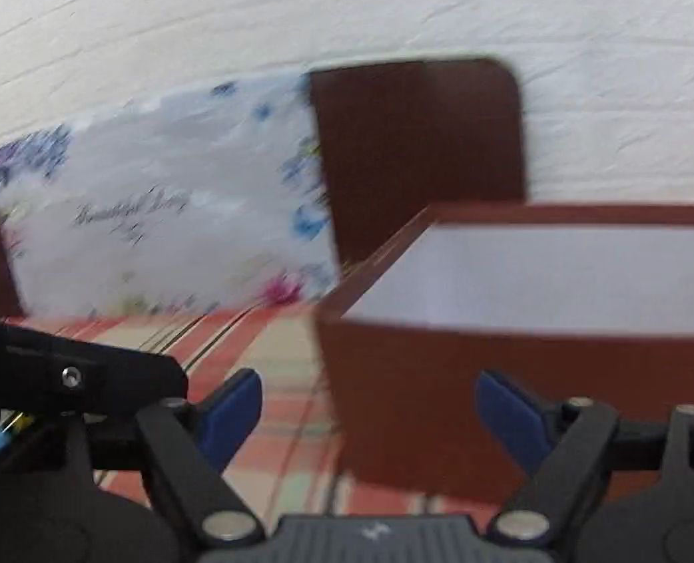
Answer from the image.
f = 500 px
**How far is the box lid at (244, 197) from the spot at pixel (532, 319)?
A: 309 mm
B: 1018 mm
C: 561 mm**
A

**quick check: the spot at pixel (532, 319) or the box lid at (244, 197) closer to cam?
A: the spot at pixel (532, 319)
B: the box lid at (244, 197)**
A

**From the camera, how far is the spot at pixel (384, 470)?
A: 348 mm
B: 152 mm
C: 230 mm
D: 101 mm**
C

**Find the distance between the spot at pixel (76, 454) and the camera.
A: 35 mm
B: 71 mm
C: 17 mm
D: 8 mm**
B

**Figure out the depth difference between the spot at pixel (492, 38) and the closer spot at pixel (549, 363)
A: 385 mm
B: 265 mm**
B

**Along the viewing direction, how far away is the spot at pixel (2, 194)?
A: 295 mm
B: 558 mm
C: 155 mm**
B

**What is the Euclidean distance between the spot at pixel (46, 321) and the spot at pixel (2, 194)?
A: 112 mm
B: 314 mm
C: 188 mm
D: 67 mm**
C

